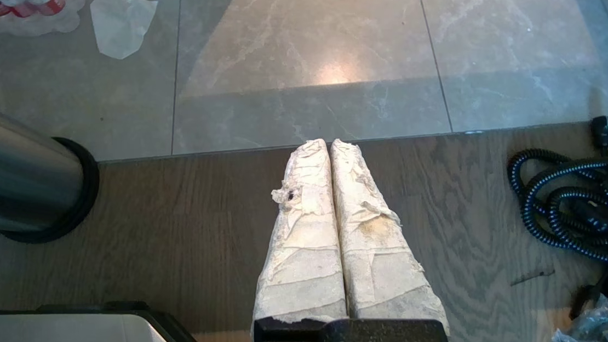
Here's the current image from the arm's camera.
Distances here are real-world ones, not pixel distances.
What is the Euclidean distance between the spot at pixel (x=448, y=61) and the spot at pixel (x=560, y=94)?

25.1 cm

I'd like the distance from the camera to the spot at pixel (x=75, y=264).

70.4 cm

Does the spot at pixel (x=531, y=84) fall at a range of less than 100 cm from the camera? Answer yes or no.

yes

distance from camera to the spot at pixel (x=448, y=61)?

82.6 cm

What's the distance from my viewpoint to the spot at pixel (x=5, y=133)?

54.8 cm

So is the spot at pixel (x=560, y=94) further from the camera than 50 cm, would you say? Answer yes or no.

yes

